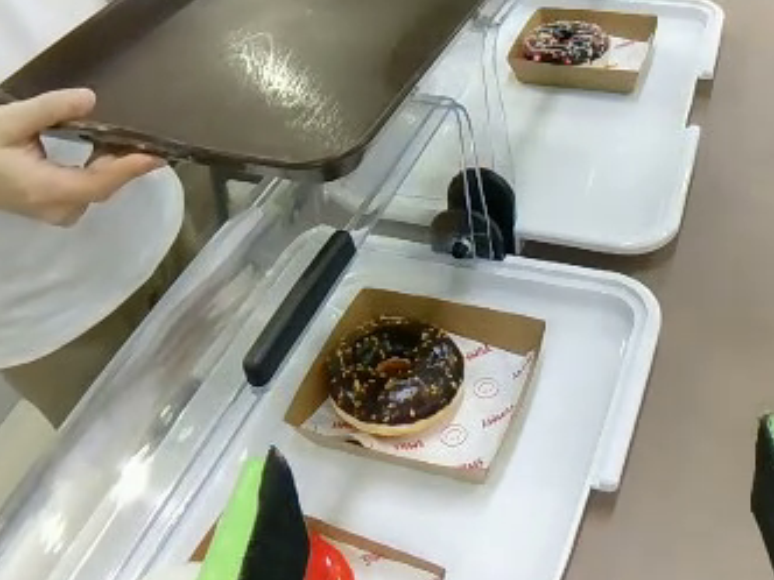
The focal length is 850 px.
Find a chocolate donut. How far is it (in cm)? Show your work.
Pixel: (397, 369)
Opposite edges: (327, 376), (462, 376)
Span in pixels = 462 − 327 = 135 px
True span ≈ 9.0 cm
Depth = focal length × true span / span in pixels = 850 × 9.0 / 135 = 56.7 cm
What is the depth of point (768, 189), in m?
0.71
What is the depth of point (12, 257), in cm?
70.8
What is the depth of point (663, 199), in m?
0.68
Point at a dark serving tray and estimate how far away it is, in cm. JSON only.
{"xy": [248, 45], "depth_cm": 54.9}
